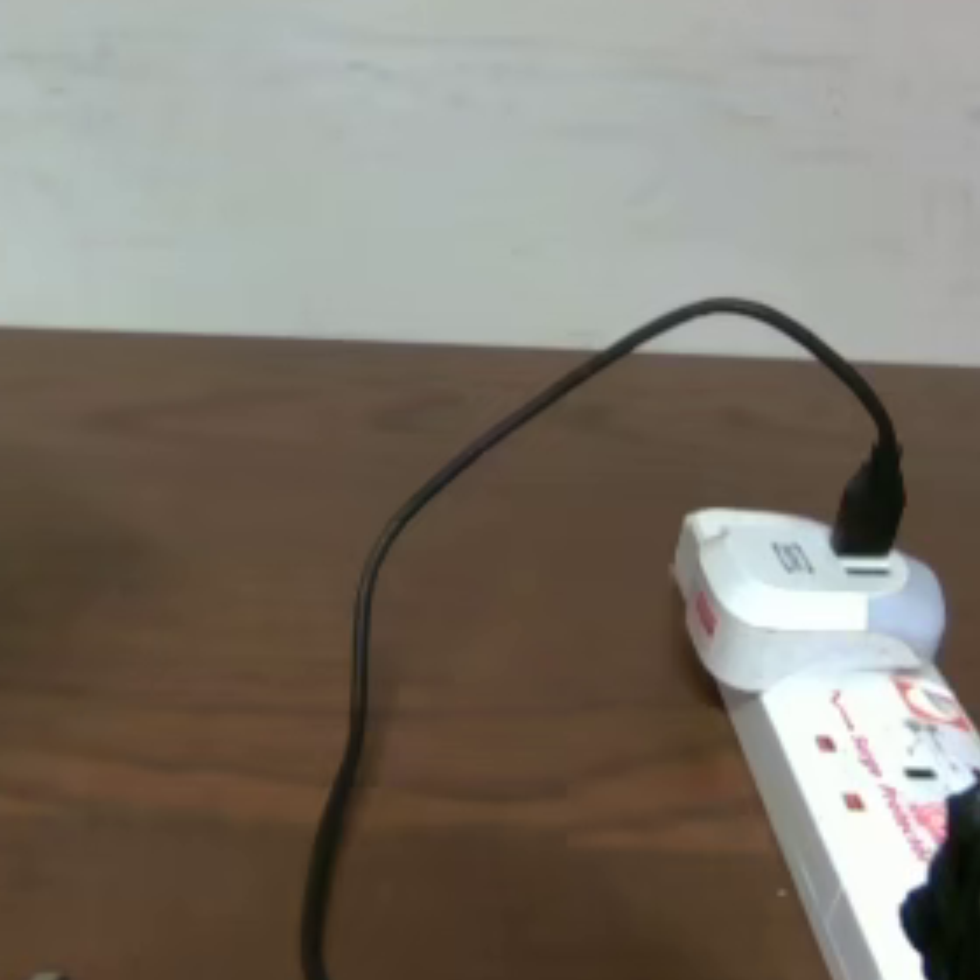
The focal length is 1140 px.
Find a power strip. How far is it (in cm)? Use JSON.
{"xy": [813, 628], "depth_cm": 32.6}
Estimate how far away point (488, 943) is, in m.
0.286
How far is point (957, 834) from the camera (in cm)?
8.9
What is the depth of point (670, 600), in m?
0.414
